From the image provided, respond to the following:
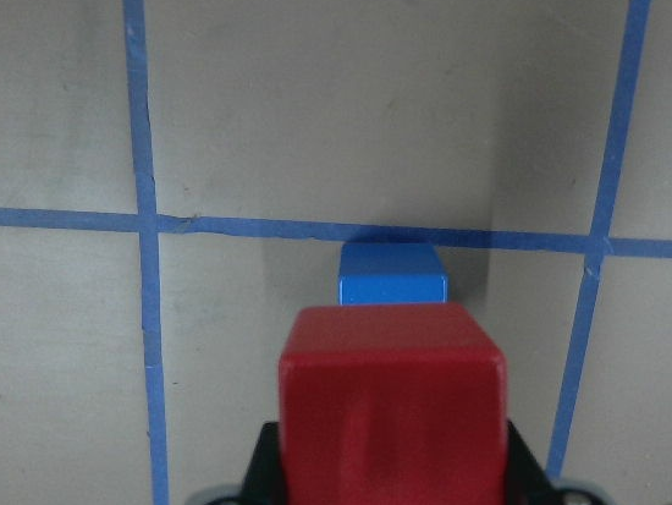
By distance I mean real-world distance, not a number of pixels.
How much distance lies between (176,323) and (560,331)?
21.4 cm

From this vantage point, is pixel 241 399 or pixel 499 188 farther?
pixel 241 399

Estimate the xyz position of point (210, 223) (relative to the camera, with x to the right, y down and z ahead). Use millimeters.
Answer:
(-66, -15, 300)

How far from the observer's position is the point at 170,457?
34.6 cm

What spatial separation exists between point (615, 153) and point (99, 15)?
0.26 metres

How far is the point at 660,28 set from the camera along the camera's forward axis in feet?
0.87

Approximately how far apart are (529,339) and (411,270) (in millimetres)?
101

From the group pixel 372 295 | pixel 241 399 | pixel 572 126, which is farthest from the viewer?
pixel 241 399

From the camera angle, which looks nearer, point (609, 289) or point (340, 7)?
point (340, 7)

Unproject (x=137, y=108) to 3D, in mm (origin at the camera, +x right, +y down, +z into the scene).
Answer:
(-99, -72, 283)

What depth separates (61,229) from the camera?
0.30m

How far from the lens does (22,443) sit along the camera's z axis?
0.35 m

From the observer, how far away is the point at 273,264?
0.31 m

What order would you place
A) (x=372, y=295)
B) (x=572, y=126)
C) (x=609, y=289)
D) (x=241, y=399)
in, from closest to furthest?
(x=372, y=295)
(x=572, y=126)
(x=609, y=289)
(x=241, y=399)

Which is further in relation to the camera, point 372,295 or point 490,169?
point 490,169

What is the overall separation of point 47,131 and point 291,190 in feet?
0.41

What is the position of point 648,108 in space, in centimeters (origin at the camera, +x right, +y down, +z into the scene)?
(15.4, -7.1, 27.7)

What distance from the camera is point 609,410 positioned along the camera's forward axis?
0.33 meters

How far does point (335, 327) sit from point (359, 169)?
14.7 centimetres

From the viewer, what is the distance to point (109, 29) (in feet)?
0.89

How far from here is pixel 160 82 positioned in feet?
0.92

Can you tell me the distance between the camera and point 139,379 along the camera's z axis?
330mm
